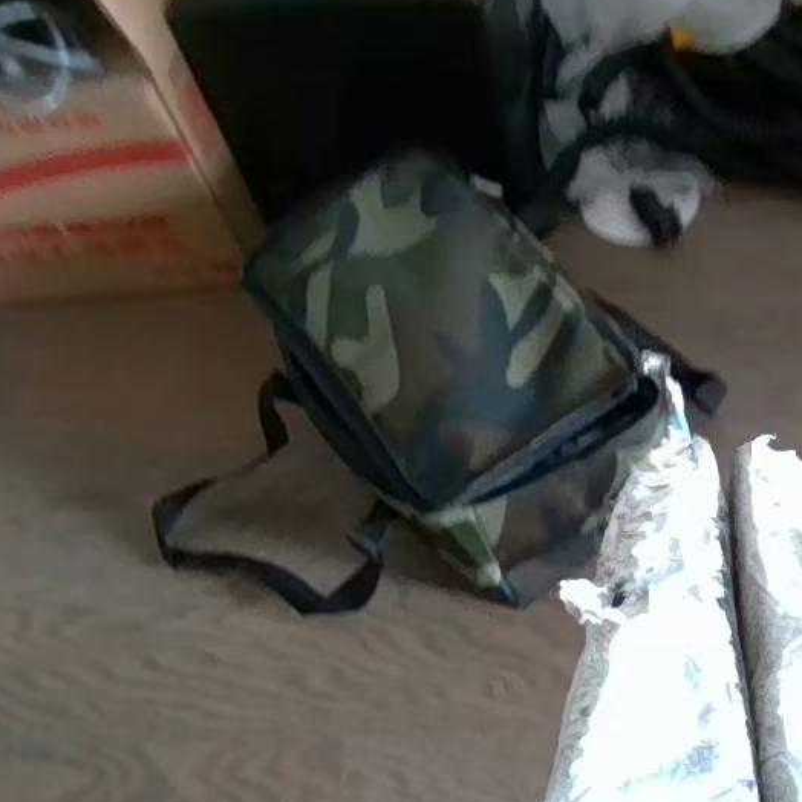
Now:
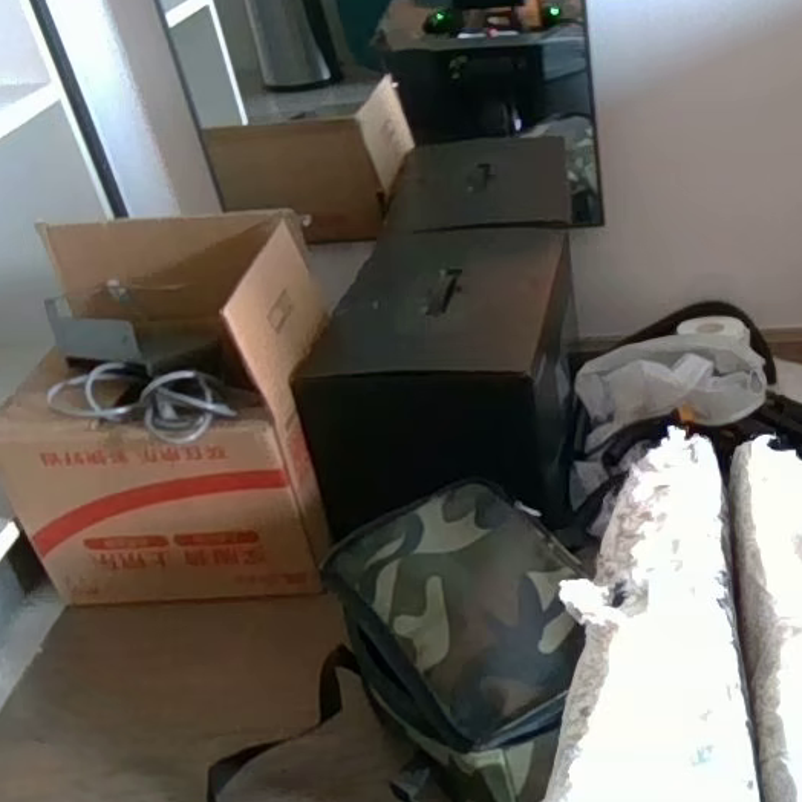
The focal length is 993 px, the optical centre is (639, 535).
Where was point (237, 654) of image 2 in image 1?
[169, 363]
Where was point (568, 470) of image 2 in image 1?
[537, 116]
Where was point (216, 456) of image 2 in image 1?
[89, 125]
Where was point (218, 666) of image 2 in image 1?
[148, 378]
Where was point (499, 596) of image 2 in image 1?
[456, 311]
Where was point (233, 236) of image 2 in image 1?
out of view
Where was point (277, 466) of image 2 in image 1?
[169, 133]
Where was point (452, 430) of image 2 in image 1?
[384, 77]
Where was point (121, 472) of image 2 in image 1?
out of view
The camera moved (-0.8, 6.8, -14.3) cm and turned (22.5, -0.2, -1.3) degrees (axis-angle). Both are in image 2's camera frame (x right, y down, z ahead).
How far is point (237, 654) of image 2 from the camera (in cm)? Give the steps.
Same point in image 1: (169, 363)
Lens distortion: small
Without the rotation = (169, 363) rotated by (-22.5, 0.2, 1.3) degrees = (169, 747)
Shift in y = 747 - 654 = 93 px
Pixels from centre = 747 - 535 = 212 px
Depth = (focal length × move down - pixels from centre × move ahead) / shift = (993 × 6.8 - 212 × (-14.3)) / 93 = (6752.4 - (-3031.6)) / 93 = 9784 / 93 = 105.2 cm
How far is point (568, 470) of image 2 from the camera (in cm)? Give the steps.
Same point in image 1: (537, 116)
Lens distortion: small
Without the rotation = (537, 116) rotated by (-22.5, 0.2, 1.3) degrees = (553, 527)
Shift in y = 527 - 470 = 57 px
Pixels from centre = 527 - 535 = -8 px
Depth = (focal length × move down - pixels from centre × move ahead) / shift = (993 × 6.8 - (-8) × (-14.3)) / 57 = (6752.4 - 114.4) / 57 = 6638 / 57 = 116.5 cm
